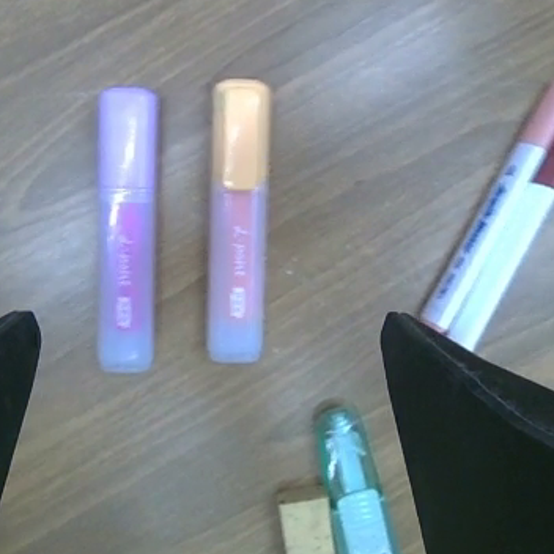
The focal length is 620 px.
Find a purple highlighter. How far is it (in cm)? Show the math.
Position in the image: (129, 110)
Edges: (127, 372), (129, 88)
Size in the image = sqrt((129 - 127)^2 + (372 - 88)^2) = 284 px
Real size: about 11.7 cm
Distance from the camera = focal length * real size / size in the image = 620 * 11.7 / 284 = 25.5 cm
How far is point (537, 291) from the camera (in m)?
0.276
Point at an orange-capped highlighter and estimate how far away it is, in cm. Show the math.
Position in the image: (241, 103)
Edges: (235, 363), (242, 81)
Size in the image = sqrt((242 - 235)^2 + (363 - 81)^2) = 282 px
Real size: about 11.7 cm
Distance from the camera = focal length * real size / size in the image = 620 * 11.7 / 282 = 25.7 cm
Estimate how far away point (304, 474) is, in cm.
28.2
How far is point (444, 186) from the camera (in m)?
0.270
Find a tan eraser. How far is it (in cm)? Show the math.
Position in the image: (304, 515)
Edges: (281, 531), (330, 524)
Size in the image = sqrt((330 - 281)^2 + (531 - 524)^2) = 49 px
Real size: about 2.2 cm
Distance from the camera = focal length * real size / size in the image = 620 * 2.2 / 49 = 27.8 cm
